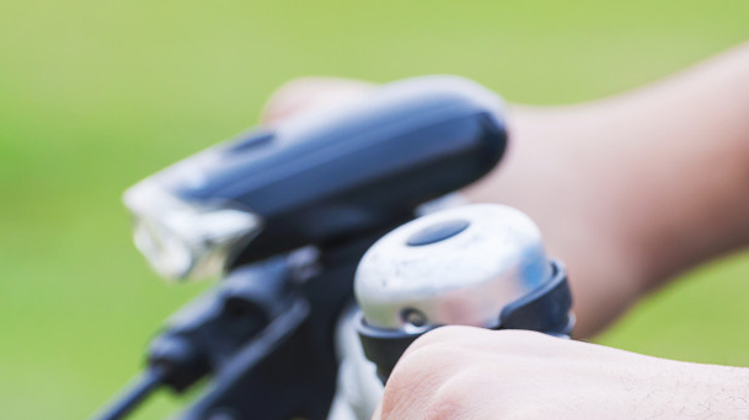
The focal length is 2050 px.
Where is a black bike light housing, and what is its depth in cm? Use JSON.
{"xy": [316, 176], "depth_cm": 53.8}
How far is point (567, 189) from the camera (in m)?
0.659
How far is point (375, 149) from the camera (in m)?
0.542
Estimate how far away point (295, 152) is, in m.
0.540
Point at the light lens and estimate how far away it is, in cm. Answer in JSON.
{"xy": [186, 231], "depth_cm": 53.0}
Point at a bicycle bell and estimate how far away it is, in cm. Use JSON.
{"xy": [459, 280], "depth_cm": 42.7}
